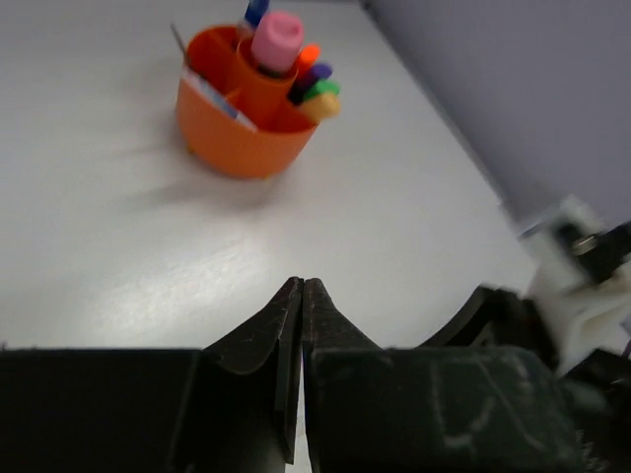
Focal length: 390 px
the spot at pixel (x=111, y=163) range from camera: 38.0 centimetres
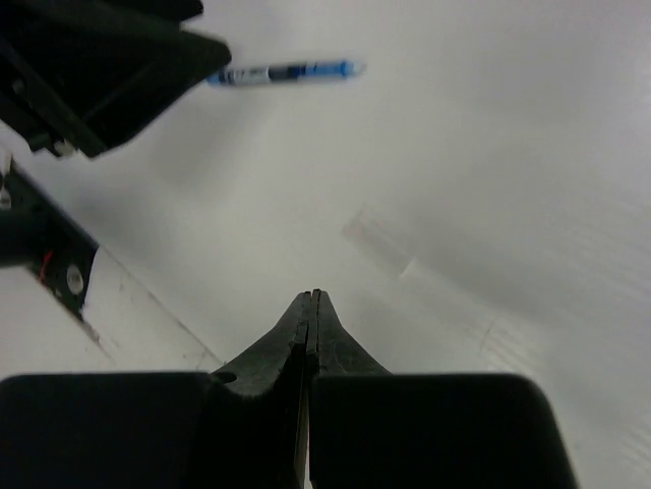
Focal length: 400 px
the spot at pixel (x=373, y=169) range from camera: 22.3 centimetres
